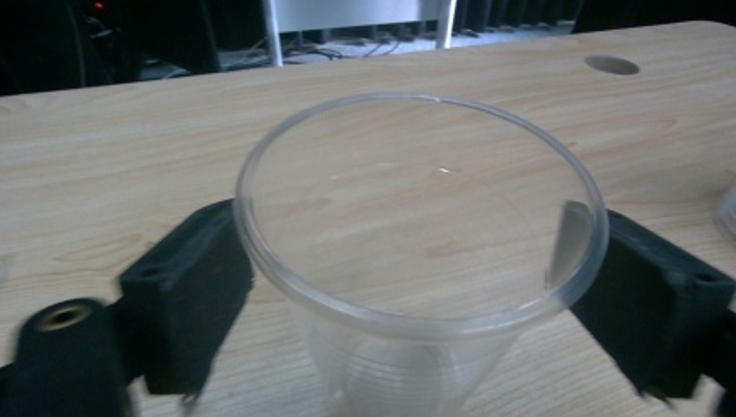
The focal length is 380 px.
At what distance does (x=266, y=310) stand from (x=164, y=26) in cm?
164.5

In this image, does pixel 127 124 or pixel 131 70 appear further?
pixel 131 70

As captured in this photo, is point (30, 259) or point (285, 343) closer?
point (285, 343)

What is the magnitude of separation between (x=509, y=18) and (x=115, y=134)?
242.1 centimetres

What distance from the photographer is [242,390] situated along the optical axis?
13.3cm

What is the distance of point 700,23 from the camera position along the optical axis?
0.482 metres

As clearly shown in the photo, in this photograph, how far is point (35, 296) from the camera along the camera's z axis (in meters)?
0.160

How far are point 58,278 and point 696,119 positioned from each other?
425mm

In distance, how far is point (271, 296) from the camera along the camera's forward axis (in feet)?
0.533

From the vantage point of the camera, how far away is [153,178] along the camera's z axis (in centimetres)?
22.1

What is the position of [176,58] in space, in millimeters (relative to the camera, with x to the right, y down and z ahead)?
(-766, -603, 1496)

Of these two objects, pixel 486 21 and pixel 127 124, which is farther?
pixel 486 21

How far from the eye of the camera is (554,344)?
14.8cm

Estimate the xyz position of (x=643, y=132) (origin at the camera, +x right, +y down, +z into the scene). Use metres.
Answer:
(0.201, -0.056, 0.274)

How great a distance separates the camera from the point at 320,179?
102 millimetres

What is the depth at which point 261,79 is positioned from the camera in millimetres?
327

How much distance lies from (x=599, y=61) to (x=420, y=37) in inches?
74.36

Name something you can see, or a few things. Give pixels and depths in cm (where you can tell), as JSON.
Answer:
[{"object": "wooden table", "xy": [105, 157], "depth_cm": 23.6}, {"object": "single clear plastic cup", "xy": [417, 261]}]
